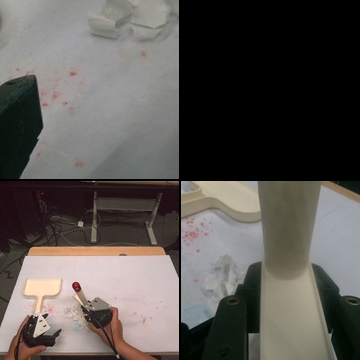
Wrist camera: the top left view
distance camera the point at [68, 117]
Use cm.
14.0
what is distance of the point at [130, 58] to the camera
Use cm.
14.9
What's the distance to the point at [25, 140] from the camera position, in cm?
8.8
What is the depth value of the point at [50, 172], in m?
0.126
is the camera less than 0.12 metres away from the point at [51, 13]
no
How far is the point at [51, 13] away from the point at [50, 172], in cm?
12.2
